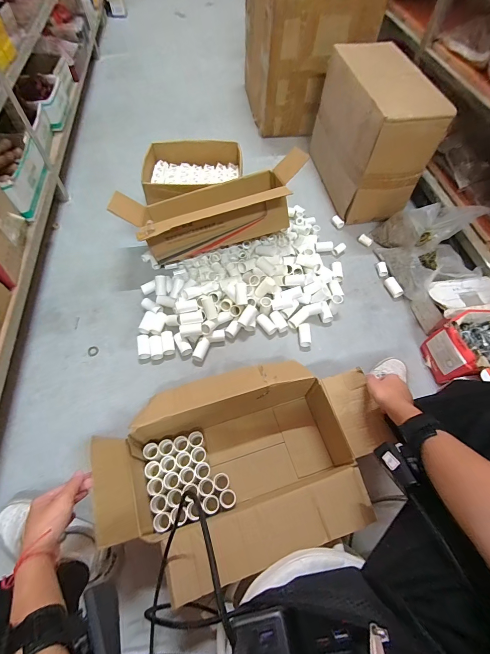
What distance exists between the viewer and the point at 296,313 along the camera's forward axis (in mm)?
811

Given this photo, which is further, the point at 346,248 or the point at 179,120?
the point at 179,120

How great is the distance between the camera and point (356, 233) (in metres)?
0.969

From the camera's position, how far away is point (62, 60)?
106.1 cm

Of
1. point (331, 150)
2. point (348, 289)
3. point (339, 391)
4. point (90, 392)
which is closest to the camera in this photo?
point (339, 391)

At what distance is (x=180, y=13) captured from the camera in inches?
66.49

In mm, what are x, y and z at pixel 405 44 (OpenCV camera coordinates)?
(477, -836, 906)

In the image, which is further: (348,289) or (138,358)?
(348,289)

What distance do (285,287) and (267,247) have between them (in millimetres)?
116

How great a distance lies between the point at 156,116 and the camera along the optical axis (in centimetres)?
115.8

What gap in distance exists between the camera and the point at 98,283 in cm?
85.2

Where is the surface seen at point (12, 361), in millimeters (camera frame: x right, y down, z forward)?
(-521, 77, 683)

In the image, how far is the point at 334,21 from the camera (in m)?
0.883

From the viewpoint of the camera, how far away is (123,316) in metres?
0.814

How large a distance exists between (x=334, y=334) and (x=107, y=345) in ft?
1.928

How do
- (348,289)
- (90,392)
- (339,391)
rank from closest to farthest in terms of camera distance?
(339,391), (90,392), (348,289)

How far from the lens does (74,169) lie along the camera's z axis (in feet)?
3.487

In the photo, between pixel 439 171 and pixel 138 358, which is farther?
pixel 439 171

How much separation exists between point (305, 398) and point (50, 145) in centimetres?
108.1

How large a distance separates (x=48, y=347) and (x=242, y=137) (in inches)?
39.94

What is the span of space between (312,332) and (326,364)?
106 millimetres

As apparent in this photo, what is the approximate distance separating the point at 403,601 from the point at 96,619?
30.0 centimetres

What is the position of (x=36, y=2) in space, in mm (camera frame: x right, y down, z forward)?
(-683, -1064, 1003)
